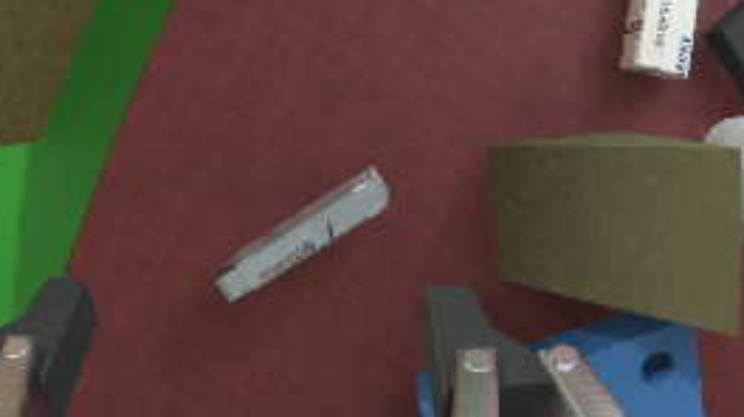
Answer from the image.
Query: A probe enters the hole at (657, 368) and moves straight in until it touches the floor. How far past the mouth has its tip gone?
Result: roughly 12mm
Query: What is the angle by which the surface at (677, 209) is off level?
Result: roughly 59°
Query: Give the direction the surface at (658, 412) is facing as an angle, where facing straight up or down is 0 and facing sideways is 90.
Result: roughly 0°
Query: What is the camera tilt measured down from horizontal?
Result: roughly 80°
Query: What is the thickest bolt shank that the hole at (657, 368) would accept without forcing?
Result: roughly 13mm
